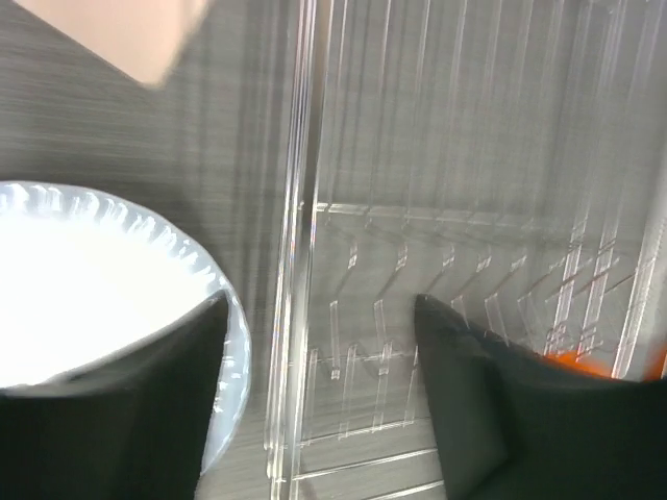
Looking at the plate near (83,271) and pixel (482,20), the one further back is pixel (482,20).
Along the camera's viewing axis, pixel (607,41) is 37.4cm out.
The nearer to the camera, of pixel (373,64) and pixel (229,21), is pixel (229,21).
The nearer to the camera, of pixel (639,370) and pixel (547,455), is pixel (547,455).
From the viewpoint of this photo, pixel (246,419) is 29.8cm away.
